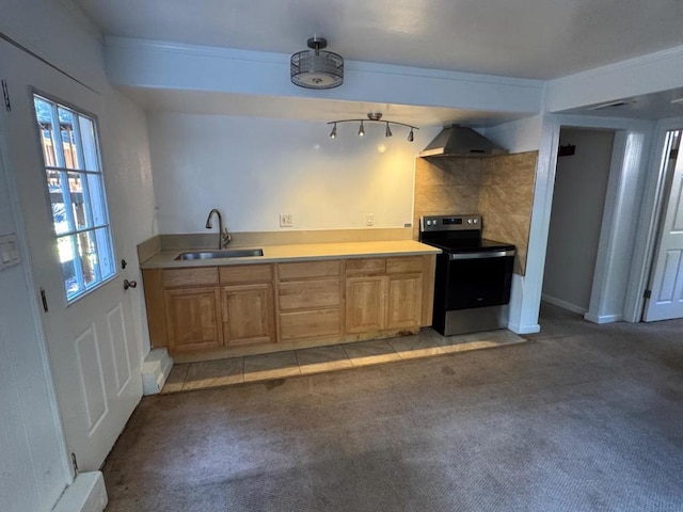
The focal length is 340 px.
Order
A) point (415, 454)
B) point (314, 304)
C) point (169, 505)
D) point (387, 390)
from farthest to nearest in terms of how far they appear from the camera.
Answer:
point (314, 304) > point (387, 390) > point (415, 454) > point (169, 505)

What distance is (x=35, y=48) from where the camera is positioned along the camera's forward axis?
4.48 ft

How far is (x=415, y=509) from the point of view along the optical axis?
4.93ft

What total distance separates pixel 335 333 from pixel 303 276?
1.96 ft

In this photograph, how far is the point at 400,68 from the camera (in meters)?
2.49

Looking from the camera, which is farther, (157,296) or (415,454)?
(157,296)

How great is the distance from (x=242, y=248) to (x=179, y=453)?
1.74 metres

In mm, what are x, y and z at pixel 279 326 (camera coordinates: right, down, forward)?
(-520, 591, 2842)

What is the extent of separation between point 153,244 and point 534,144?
11.0 ft

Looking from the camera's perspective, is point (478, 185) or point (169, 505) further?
point (478, 185)

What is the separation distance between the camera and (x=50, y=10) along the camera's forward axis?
1482mm

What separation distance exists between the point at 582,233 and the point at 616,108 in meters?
1.53

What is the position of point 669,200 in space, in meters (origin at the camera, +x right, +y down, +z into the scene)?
(3.23, -0.55, 3.37)

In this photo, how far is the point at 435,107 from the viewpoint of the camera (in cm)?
265

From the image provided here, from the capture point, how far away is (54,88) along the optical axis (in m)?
1.48

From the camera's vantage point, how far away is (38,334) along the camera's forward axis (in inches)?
51.0

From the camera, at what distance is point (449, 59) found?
7.75 feet

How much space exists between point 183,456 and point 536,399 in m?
2.22

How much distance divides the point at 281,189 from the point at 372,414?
2.08 metres

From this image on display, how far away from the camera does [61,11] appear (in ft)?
5.15

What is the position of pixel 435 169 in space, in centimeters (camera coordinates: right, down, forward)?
(98, -90, 354)

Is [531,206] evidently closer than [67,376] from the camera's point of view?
No

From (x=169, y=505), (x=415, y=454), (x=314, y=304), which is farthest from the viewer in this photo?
(x=314, y=304)
